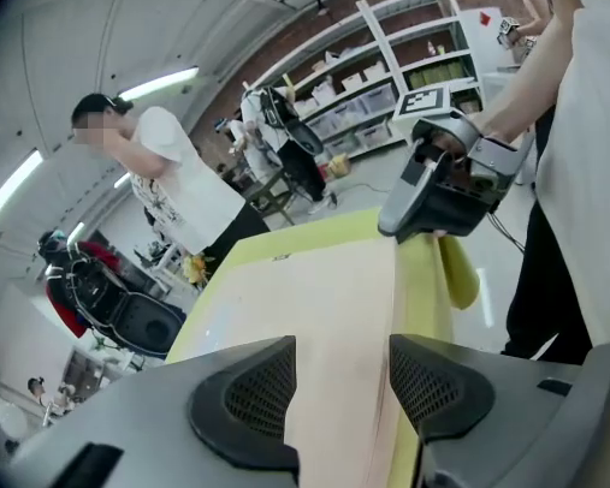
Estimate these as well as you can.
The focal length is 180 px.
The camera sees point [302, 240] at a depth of 416 mm.
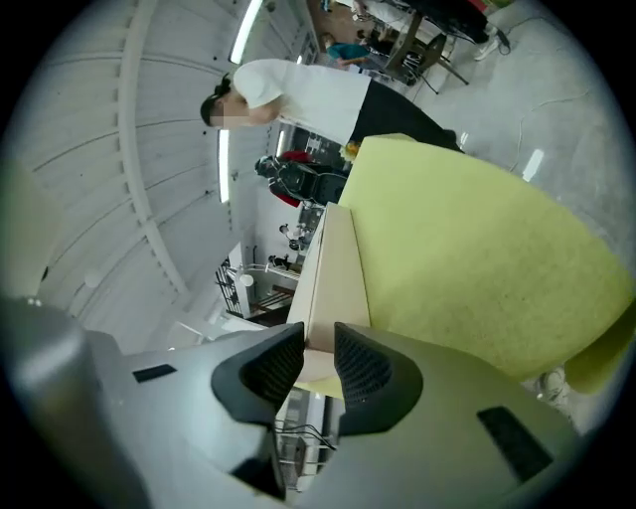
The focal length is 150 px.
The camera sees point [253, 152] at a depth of 3391 mm.
